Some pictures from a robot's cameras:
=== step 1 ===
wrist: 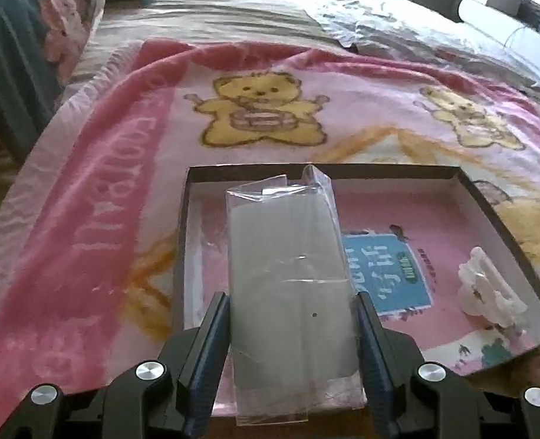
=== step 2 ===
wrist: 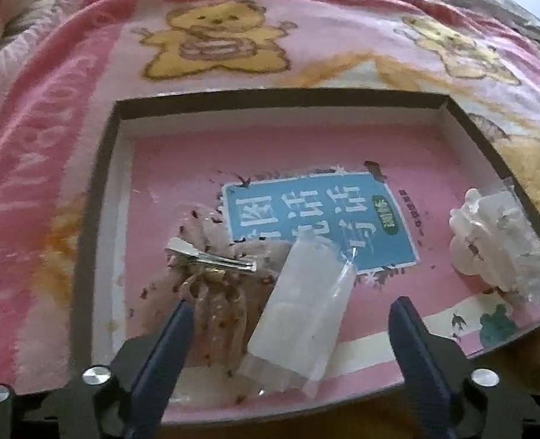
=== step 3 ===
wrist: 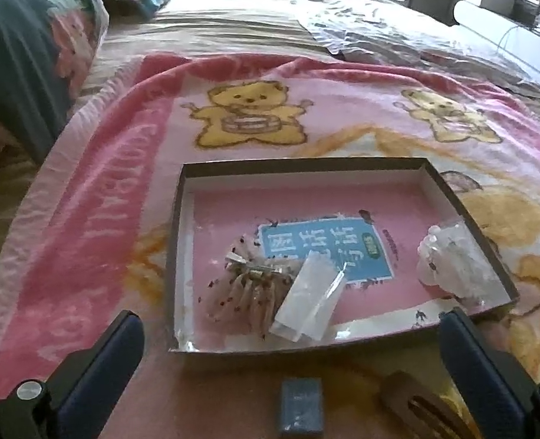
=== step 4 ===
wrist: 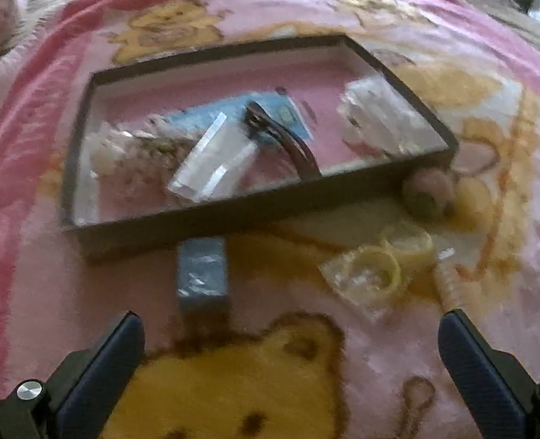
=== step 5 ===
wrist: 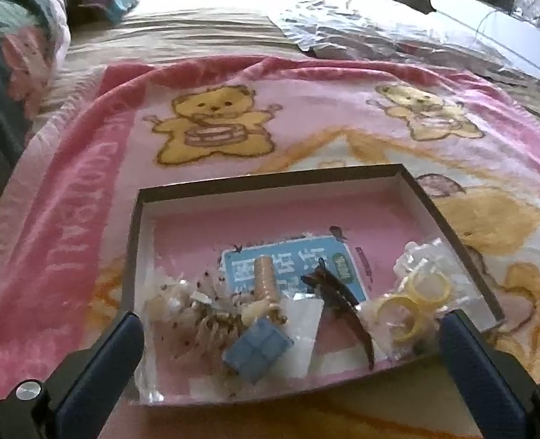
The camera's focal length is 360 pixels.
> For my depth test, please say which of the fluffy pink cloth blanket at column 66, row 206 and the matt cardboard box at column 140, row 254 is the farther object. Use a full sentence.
Between the fluffy pink cloth blanket at column 66, row 206 and the matt cardboard box at column 140, row 254, the object deeper in the scene is the fluffy pink cloth blanket.
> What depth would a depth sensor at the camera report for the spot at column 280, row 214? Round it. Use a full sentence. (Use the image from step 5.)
The z-distance from the camera to the spot at column 280, row 214 is 39 cm.
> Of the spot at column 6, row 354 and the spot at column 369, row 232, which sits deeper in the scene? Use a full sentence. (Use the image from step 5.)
Measured from the camera, the farther of the spot at column 6, row 354 and the spot at column 369, row 232 is the spot at column 369, row 232.
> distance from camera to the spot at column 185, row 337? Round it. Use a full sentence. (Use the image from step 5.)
The camera is separated from the spot at column 185, row 337 by 26 cm.
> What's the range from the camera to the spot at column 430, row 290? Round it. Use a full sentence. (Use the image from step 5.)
From where the picture was taken, the spot at column 430, row 290 is about 28 cm away.
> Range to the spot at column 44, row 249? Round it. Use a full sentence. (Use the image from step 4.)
The camera is separated from the spot at column 44, row 249 by 24 cm.
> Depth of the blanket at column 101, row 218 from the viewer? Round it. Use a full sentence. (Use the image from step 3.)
In camera coordinates, the blanket at column 101, row 218 has a depth of 37 cm.
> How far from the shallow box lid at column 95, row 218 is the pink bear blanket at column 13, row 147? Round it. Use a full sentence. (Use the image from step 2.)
The direct distance between the pink bear blanket at column 13, row 147 and the shallow box lid at column 95, row 218 works out to 16 cm.
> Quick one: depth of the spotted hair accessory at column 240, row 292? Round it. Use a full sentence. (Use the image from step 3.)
The distance from the camera to the spotted hair accessory at column 240, row 292 is 28 cm.
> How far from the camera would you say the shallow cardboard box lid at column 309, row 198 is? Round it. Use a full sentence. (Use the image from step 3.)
From the lens, the shallow cardboard box lid at column 309, row 198 is about 41 cm away.
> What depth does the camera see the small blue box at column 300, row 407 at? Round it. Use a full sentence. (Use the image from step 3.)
The distance between the lens and the small blue box at column 300, row 407 is 22 cm.
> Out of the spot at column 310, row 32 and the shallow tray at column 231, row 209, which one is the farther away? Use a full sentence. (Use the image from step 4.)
In terms of distance to the camera, between the spot at column 310, row 32 and the shallow tray at column 231, row 209 the larger belongs to the spot at column 310, row 32.
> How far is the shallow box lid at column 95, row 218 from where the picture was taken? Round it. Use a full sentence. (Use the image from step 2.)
The shallow box lid at column 95, row 218 sits 20 cm from the camera.
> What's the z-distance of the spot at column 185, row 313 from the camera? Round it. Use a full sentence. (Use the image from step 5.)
The camera sees the spot at column 185, row 313 at a depth of 27 cm.
